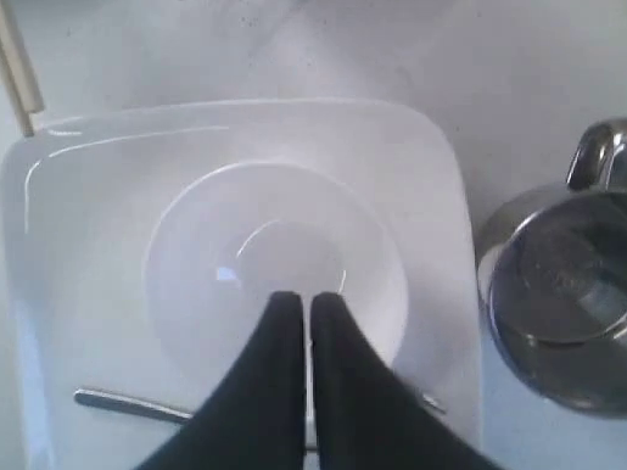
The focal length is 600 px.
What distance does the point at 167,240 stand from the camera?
1.034 ft

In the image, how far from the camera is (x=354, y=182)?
30.0 centimetres

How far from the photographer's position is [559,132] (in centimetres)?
28.4

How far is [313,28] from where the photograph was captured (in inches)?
11.80

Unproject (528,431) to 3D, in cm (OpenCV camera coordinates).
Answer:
(10.2, 9.3, 29.3)

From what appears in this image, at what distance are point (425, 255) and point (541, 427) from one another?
97 millimetres

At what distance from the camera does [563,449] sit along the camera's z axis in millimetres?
291

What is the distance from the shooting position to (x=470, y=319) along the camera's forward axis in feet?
0.965

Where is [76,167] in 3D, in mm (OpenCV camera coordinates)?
(-129, -37, 323)

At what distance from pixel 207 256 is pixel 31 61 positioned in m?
0.147

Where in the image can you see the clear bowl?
(274, 270)

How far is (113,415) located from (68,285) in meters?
0.075

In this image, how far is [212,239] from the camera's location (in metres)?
0.310

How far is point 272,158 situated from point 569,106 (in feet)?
0.469

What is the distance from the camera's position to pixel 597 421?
0.289m
